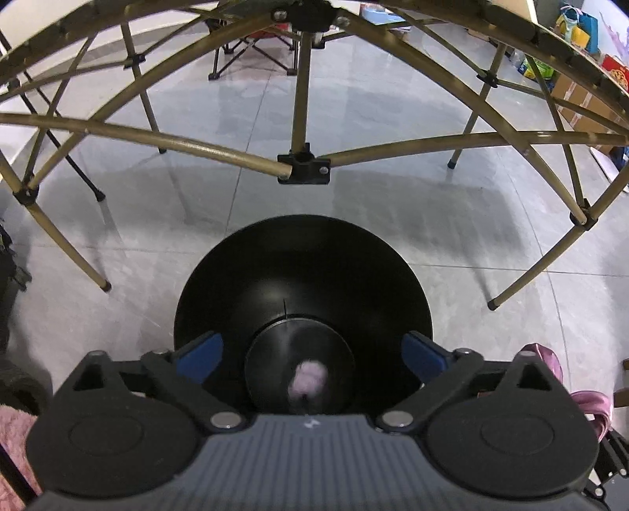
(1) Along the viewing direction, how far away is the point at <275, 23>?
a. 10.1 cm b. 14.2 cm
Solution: b
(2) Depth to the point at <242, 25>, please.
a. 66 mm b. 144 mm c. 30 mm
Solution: b
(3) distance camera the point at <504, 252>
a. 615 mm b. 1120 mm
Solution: a
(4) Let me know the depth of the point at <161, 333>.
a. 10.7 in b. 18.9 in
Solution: b
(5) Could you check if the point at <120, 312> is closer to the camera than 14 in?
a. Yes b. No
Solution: b
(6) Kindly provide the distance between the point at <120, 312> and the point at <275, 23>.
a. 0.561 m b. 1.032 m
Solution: a
